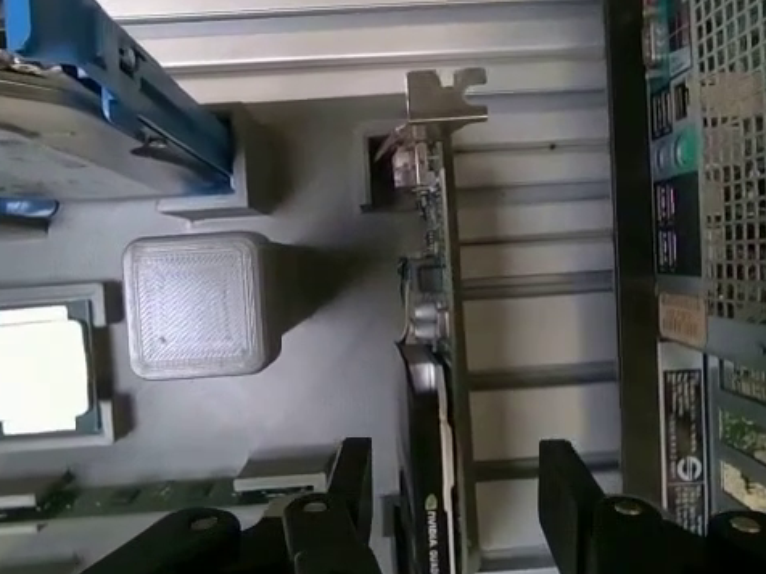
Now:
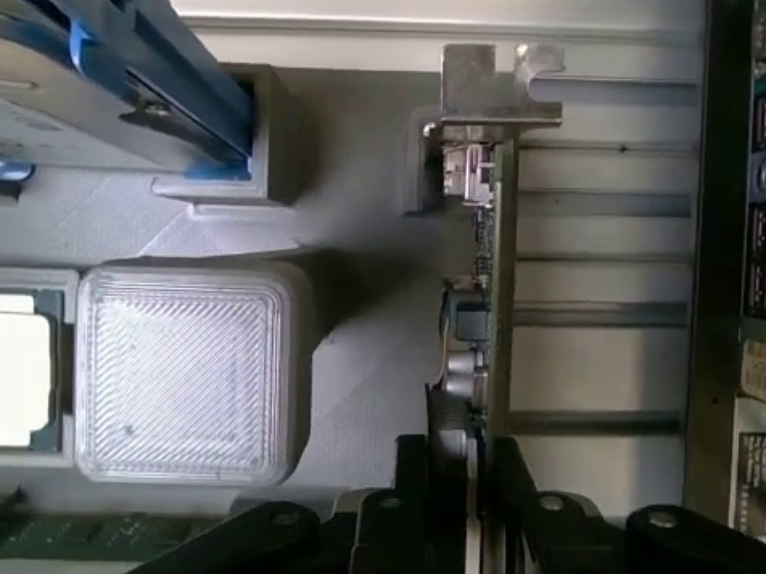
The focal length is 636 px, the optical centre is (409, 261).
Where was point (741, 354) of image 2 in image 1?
[657, 305]
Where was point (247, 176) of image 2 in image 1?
[230, 190]
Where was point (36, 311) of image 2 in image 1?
[69, 317]
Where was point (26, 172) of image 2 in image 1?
[51, 209]
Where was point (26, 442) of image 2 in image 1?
[72, 427]
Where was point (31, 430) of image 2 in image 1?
[75, 415]
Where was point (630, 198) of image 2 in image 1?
[558, 187]
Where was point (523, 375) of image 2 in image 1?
[482, 342]
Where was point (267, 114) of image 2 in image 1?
[242, 141]
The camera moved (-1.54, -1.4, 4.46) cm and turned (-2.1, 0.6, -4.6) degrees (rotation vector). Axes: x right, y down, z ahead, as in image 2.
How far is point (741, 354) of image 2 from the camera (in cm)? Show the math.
Match in image 1: (657, 305)
Lens distortion: small
With the camera's turn undone = (657, 305) rotated by (2.1, -0.6, 4.6) degrees = (645, 301)
Disparity in x = 645 - 741 = -96 px
Pixels from centre = 645 - 409 = 236 px
Depth = (focal length × move right - pixels from centre × move ahead) / disparity = (636 × (-1.54) - 236 × 4.46) / (-96) = (-979.44 - 1052.56) / (-96) = -2032 / (-96) = 21.2 cm
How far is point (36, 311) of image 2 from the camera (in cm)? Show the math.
Match in image 1: (69, 317)
Lens distortion: small
With the camera's turn undone = (69, 317) rotated by (2.1, -0.6, 4.6) degrees = (59, 266)
Disparity in y = 266 - 311 = -45 px
Pixels from centre = 266 - 261 = 5 px
Depth = (focal length × move down - pixels from centre × move ahead) / disparity = (636 × (-1.4) - 5 × 4.46) / (-45) = (-890.4 - 22.3) / (-45) = -912.7 / (-45) = 20.3 cm
